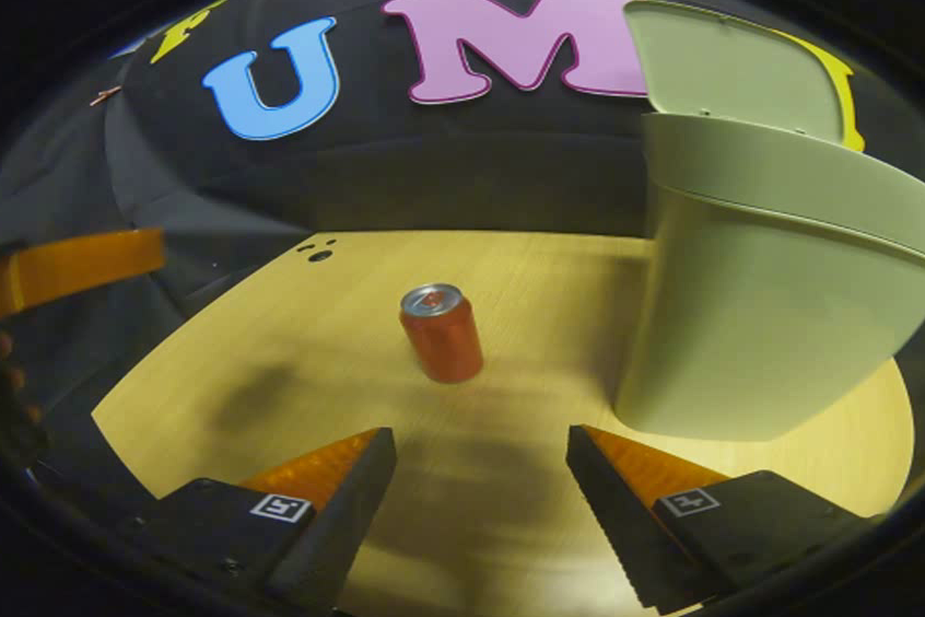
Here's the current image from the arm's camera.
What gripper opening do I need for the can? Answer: Something like 0.059 m.
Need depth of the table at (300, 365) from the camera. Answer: 0.367 m or so.
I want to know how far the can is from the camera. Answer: I'd say 0.275 m.
